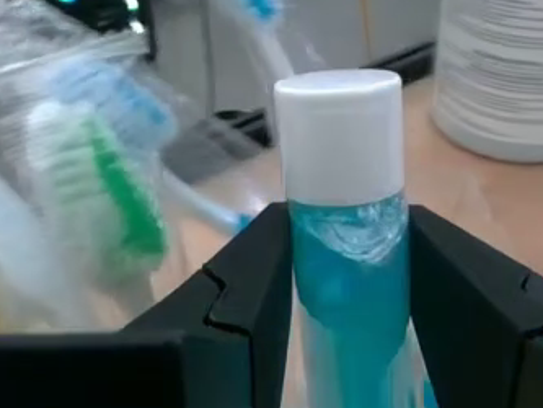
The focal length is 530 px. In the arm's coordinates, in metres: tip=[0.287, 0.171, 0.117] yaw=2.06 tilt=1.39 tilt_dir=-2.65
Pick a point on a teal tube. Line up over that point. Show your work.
Teal tube: pixel (341, 239)
Spot straight below the gripper: (346, 222)
Offset right in the image ≈ -0.002 m
Offset up in the image ≈ -0.017 m
Image right, in the arm's axes = (cos(yaw), sin(yaw)) = (cos(2.06), sin(2.06)) = (-0.470, 0.883)
Image up, in the arm's axes = (-sin(yaw), cos(yaw)) = (-0.883, -0.470)
Move = offset right × image right + offset up × image up = -0.002 × (-0.470, 0.883) + (-0.017) × (-0.883, -0.470) = (0.016, 0.006) m
Goal = tip + move = (0.287, 0.171) + (0.016, 0.006) = (0.303, 0.177) m
Distance to move = √(0.016² + 0.006²) = 0.017 m
Lined up before the move (within 0.02 m)? 0.017 < 0.02, so yes
